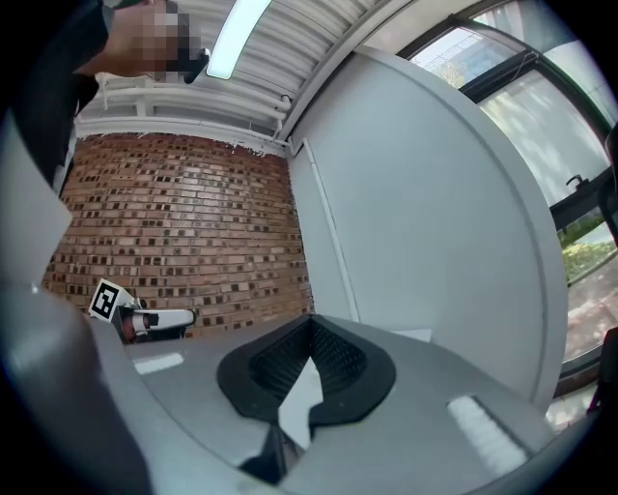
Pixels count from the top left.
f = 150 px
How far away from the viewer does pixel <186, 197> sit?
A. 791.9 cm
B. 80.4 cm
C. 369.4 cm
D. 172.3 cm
B.
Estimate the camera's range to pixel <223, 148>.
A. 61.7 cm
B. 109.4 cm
B.
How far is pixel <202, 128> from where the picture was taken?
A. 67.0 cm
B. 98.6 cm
B.
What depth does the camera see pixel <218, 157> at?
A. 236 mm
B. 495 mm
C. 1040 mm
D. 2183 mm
C.
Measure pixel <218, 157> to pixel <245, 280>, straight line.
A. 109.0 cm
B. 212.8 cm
A.
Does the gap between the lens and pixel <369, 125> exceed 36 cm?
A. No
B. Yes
B.
